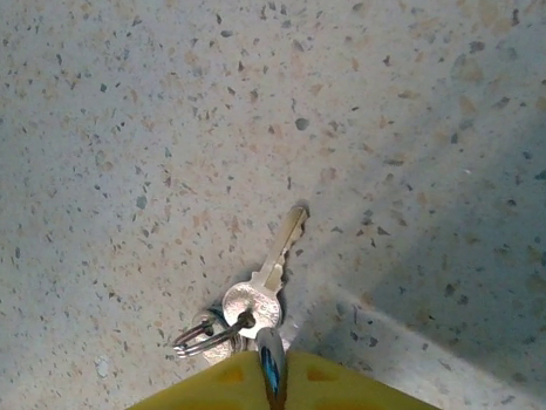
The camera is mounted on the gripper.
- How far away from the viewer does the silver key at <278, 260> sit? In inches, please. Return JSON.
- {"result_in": 4.6}
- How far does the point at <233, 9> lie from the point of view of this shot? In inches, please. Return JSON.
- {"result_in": 4.5}
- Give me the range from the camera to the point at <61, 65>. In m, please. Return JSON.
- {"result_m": 0.158}
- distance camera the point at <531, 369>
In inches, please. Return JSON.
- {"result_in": 3.5}
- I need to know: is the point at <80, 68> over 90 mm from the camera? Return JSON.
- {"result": true}
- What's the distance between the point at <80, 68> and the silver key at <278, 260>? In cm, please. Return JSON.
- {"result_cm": 9.6}
